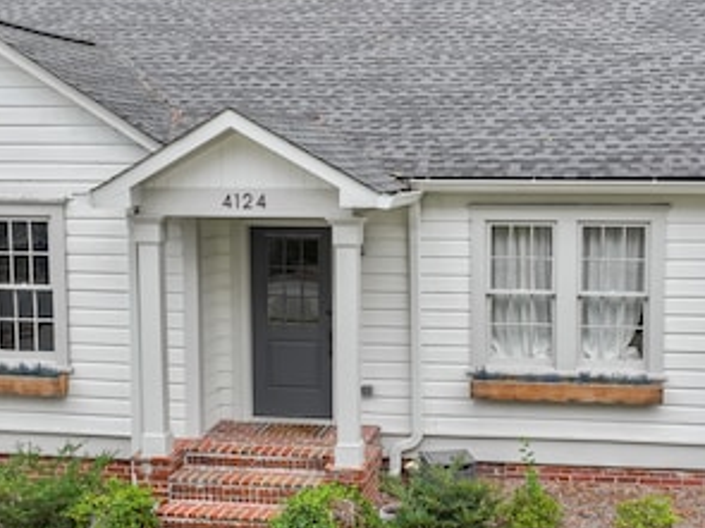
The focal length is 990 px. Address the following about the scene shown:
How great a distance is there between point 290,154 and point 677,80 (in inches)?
189

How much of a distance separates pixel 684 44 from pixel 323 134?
466 cm

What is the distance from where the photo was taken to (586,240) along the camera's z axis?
9843 mm

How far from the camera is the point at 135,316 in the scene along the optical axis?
31.8ft

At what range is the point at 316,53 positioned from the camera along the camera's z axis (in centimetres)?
1267

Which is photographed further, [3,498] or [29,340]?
[29,340]

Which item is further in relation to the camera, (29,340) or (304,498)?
(29,340)

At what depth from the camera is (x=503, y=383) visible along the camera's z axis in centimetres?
987

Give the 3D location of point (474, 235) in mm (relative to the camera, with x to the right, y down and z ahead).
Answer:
(1249, -292, 9991)

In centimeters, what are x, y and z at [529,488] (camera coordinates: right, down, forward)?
(158, 201, 870)

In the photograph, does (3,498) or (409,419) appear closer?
(3,498)

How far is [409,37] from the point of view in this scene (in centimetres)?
1274

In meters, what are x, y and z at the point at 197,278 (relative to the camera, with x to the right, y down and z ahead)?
(-1.52, 0.14, 9.92)

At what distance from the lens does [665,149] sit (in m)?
9.67

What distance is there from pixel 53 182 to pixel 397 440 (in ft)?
14.1

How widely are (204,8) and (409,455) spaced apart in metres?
7.50

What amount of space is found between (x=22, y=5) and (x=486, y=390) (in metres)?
9.40

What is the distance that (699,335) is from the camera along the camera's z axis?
31.5 ft

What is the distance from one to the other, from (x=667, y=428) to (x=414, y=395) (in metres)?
2.59

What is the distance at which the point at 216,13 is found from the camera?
1415 cm

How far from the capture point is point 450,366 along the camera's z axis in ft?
33.3
